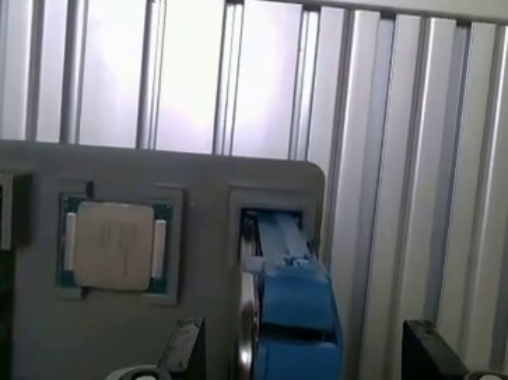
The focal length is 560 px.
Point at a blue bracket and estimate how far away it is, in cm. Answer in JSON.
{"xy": [297, 359], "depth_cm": 13.3}
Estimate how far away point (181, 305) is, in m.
0.281
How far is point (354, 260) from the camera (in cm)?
29.2
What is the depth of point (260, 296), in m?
0.141
